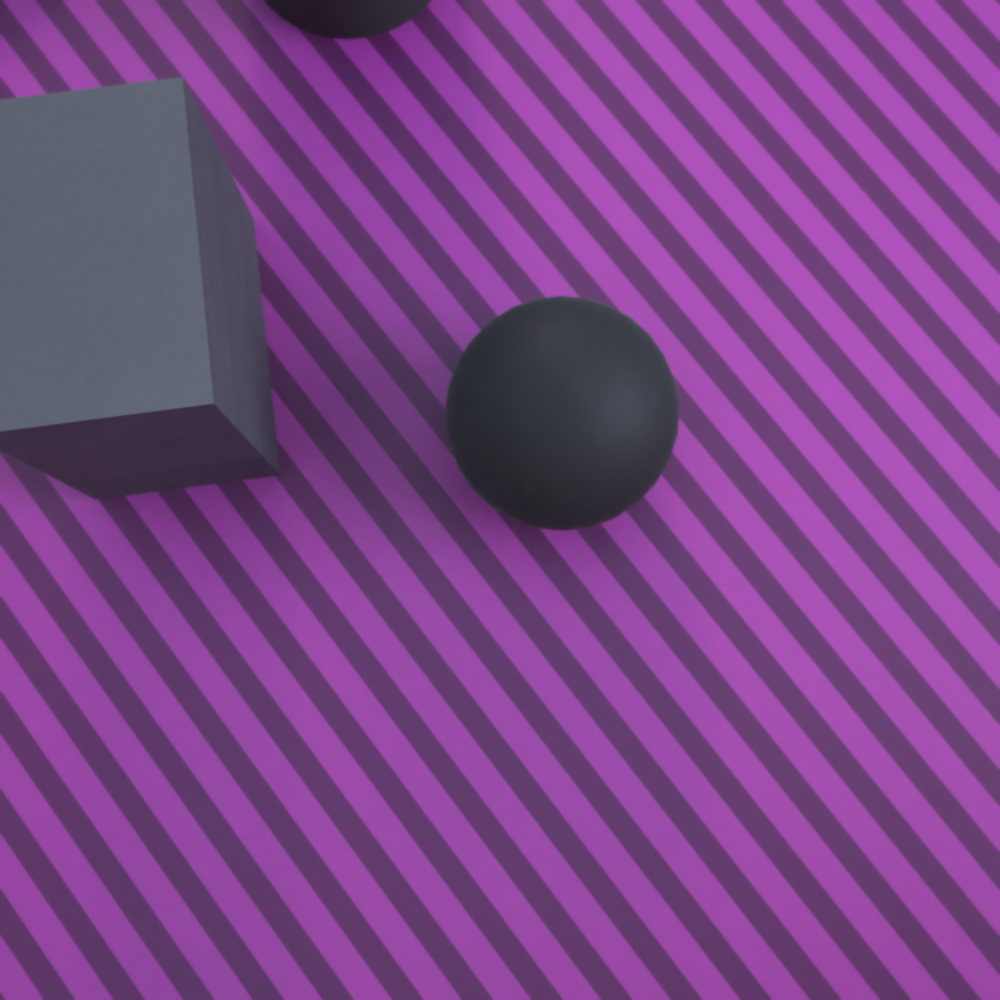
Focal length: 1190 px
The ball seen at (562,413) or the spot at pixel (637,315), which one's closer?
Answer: The ball seen at (562,413).
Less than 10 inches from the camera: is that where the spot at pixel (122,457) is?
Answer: Yes.
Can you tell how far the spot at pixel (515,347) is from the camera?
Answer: 7.9 inches.
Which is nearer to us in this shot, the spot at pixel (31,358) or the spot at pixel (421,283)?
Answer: The spot at pixel (31,358).
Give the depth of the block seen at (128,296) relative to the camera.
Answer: 7.3 inches.
